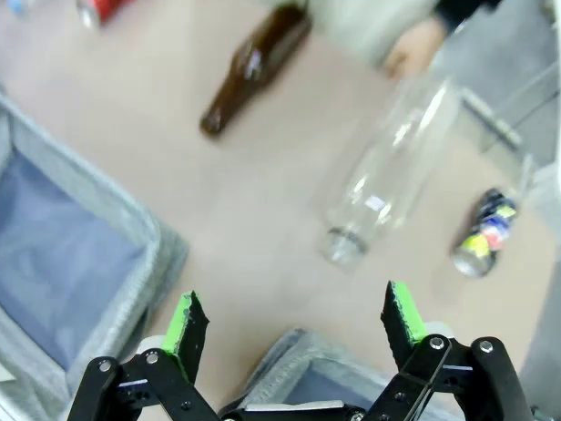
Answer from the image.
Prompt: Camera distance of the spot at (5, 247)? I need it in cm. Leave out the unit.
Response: 27.9

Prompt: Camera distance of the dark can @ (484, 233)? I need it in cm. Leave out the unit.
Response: 32.7

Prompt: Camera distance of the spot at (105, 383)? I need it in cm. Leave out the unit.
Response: 8.5

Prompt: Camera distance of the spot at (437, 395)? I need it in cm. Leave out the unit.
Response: 31.9

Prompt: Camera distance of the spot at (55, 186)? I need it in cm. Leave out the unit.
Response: 30.4

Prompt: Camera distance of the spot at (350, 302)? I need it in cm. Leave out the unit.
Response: 33.2

